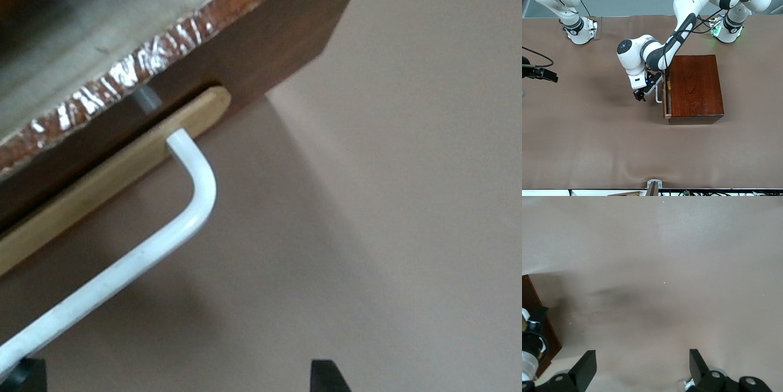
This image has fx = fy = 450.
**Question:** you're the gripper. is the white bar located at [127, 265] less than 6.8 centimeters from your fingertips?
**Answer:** Yes.

